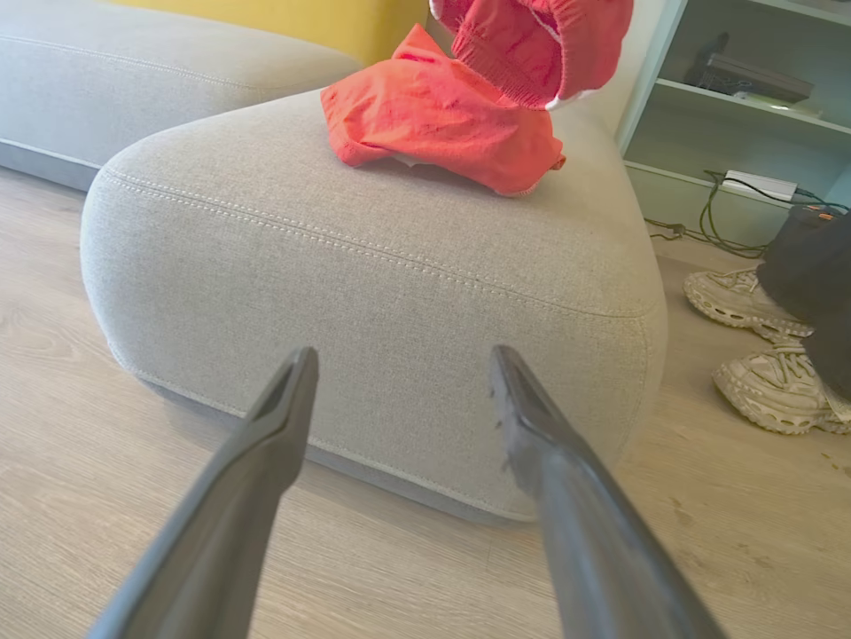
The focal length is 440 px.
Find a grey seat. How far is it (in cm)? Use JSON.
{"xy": [383, 266], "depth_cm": 34.0}
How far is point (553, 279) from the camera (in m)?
0.329
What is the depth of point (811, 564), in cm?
54.8
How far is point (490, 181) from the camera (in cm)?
37.3
